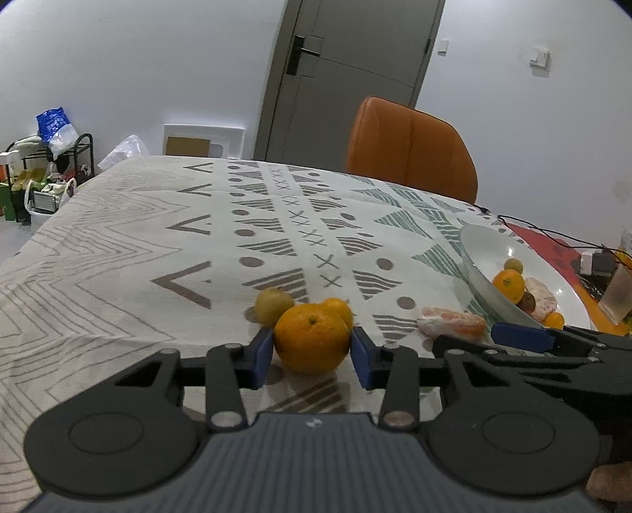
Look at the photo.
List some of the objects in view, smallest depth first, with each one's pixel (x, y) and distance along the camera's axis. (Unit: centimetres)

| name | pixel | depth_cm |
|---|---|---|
| brown round fruit | [270, 304] | 17.7 |
| peeled tangerine segment | [433, 322] | 21.0 |
| brown round fruit | [527, 304] | 24.9 |
| peeled tangerine segment | [546, 303] | 25.7 |
| brown round fruit | [515, 264] | 31.4 |
| white bowl | [486, 250] | 33.3 |
| brown leather chair | [390, 141] | 71.0 |
| white plastic bag | [132, 146] | 119.0 |
| white light switch | [442, 45] | 122.2 |
| gray door | [358, 49] | 129.2 |
| brown cardboard box | [175, 146] | 136.6 |

